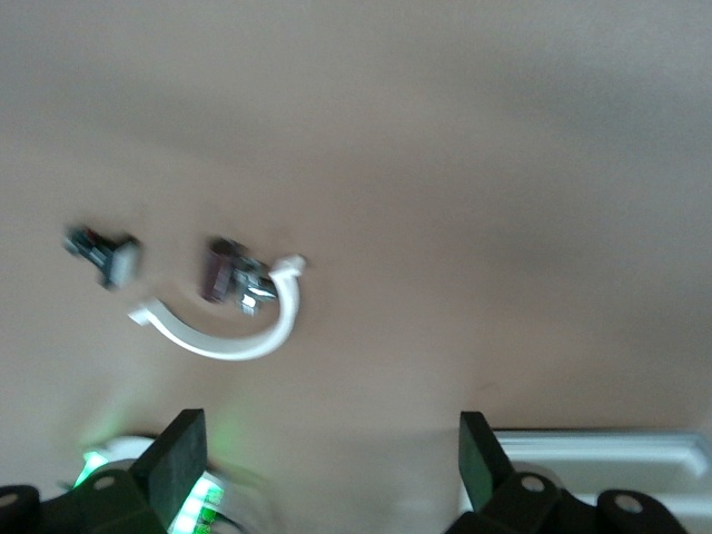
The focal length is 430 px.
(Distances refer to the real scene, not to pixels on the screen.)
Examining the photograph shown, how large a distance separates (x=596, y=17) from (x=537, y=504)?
333 millimetres

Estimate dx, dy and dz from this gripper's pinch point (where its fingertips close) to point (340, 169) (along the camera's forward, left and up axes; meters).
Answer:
(0.209, 0.006, 0.151)

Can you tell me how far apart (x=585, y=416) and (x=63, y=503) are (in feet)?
1.853

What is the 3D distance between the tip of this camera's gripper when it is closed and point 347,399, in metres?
0.386

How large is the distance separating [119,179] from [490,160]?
0.329m

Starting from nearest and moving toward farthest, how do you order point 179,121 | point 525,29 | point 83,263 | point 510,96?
point 525,29 → point 510,96 → point 179,121 → point 83,263

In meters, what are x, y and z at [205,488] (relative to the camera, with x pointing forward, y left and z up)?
(0.633, 0.228, -0.322)

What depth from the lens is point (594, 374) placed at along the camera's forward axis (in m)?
0.488

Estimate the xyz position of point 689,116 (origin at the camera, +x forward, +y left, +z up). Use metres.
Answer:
(0.332, -0.256, 0.121)

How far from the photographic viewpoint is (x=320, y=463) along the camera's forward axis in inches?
24.22

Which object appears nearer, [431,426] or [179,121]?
[179,121]

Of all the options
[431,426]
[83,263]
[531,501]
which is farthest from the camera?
[431,426]

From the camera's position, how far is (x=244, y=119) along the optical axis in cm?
35.4

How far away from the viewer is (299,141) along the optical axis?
362 mm

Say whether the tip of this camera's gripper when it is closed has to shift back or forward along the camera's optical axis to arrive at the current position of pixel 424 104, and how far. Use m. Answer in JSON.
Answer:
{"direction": "forward", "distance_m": 0.174}

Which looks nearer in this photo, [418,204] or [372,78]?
[372,78]

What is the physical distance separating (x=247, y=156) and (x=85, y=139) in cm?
14.2

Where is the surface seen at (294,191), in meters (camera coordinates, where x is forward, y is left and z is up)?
(0.387, 0.059, 0.072)

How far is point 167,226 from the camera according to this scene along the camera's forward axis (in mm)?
414

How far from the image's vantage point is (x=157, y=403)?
56.4 centimetres

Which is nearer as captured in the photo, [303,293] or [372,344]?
[303,293]

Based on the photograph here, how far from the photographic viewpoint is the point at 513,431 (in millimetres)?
551

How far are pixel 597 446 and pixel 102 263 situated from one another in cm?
59.6

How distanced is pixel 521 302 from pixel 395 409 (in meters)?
0.213

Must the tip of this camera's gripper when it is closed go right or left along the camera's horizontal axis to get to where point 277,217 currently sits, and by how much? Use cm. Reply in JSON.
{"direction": "left", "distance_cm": 6.6}

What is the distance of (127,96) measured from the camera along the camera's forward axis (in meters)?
0.348

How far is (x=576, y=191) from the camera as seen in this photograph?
0.370 meters
